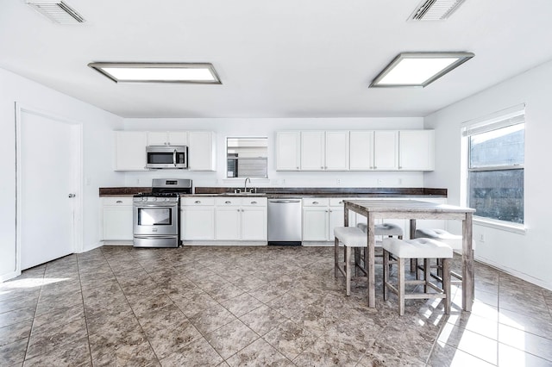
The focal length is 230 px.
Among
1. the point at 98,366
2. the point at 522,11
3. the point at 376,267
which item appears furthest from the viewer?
the point at 376,267

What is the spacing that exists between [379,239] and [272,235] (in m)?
1.89

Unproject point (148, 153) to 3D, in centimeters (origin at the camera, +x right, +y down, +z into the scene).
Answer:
(-248, -58, 450)

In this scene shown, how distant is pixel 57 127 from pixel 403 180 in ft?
20.0

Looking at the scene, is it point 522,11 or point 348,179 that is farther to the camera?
point 348,179

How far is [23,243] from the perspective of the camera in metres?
3.06

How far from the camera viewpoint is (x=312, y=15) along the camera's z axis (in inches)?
71.1

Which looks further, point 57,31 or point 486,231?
point 486,231

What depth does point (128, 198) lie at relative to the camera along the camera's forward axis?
13.8ft

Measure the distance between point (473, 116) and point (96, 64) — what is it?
16.6 feet

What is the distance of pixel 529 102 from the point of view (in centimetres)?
274

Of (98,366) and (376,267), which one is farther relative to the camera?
(376,267)

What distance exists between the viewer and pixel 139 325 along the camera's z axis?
1868mm

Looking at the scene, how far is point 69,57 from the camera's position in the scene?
7.98 ft

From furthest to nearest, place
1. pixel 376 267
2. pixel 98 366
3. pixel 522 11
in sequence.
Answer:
pixel 376 267 > pixel 522 11 > pixel 98 366

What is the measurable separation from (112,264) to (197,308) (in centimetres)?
200

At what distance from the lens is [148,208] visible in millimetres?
4090

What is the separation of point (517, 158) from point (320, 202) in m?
2.66

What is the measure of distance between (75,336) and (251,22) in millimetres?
2808

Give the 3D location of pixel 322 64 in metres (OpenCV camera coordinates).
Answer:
(0.51, -1.33, 2.56)

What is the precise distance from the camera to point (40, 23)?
6.27 ft

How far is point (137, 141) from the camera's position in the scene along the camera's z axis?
452cm

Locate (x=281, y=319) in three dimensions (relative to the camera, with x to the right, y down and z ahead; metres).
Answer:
(0.05, 1.15, 1.95)
